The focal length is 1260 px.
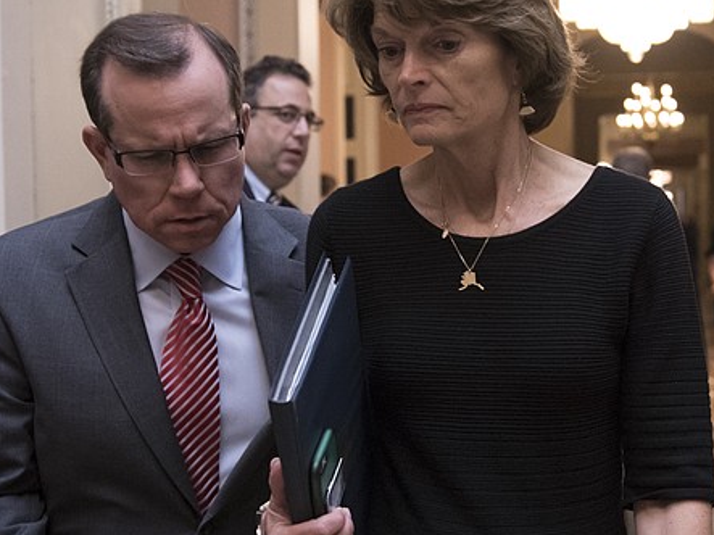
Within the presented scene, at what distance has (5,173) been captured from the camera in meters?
3.69

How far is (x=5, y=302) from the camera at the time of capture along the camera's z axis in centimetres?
170

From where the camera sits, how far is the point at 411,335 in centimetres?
144

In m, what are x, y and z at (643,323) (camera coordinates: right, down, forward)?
(0.33, 0.06, 1.44)

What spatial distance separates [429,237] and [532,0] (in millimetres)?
297

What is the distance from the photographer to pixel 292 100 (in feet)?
13.1

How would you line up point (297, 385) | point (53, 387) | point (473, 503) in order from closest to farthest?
point (297, 385) → point (473, 503) → point (53, 387)

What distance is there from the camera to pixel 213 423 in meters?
1.68

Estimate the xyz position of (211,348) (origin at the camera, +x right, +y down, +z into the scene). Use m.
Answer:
(-0.19, 0.11, 1.72)

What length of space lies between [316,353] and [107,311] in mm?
587

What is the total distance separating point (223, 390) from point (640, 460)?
1.90ft

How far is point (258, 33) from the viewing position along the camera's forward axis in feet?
18.5

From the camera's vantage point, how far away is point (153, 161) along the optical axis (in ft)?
5.43

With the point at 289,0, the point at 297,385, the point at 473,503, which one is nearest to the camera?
the point at 297,385

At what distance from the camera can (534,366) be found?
1394 millimetres

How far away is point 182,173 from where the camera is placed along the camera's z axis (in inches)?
64.4

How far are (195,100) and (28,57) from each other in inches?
92.5

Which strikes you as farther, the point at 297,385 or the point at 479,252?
the point at 479,252

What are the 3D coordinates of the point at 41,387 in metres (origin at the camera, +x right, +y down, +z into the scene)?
(-0.40, 0.16, 1.67)

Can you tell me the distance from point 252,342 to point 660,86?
17.6 meters

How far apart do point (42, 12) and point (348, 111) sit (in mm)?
8952

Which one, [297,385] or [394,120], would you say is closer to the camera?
[297,385]

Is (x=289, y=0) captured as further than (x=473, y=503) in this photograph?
Yes
